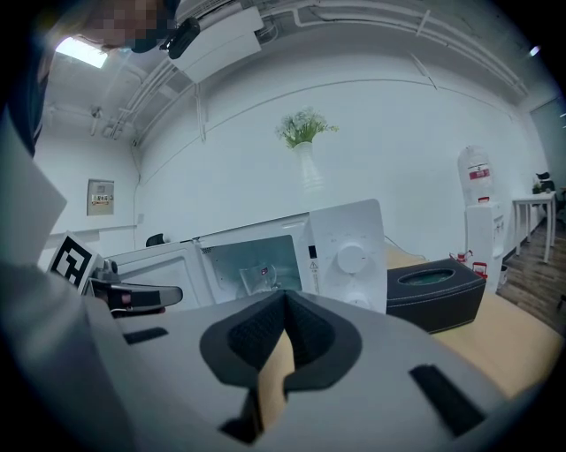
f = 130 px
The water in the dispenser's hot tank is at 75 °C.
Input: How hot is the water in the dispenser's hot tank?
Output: 75 °C
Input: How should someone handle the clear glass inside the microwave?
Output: Grip it gently, keeping it upright
Input: Give me the depth of the point located at (348, 257). Measure in cm. A rough figure will do. Say it as you would aloud.
Output: sixteen centimetres
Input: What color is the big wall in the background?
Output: White
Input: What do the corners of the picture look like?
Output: Dark and rounded off
